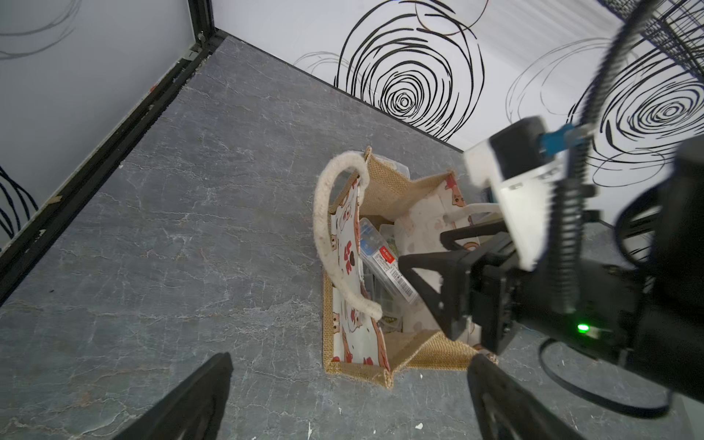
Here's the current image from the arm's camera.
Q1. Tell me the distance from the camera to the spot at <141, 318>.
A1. ~26.8 centimetres

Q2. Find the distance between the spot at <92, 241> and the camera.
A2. ~28.0 centimetres

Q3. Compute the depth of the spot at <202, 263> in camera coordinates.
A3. ~30.9 centimetres

